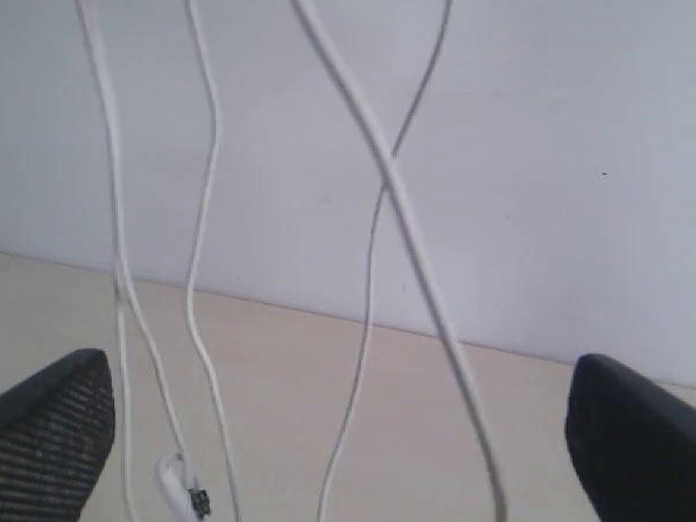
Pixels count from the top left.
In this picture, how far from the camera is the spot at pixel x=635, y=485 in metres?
0.099
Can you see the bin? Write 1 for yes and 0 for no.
0
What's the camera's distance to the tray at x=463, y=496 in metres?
not in frame
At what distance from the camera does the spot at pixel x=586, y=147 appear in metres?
0.405
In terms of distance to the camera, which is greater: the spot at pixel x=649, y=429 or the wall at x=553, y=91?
wall at x=553, y=91
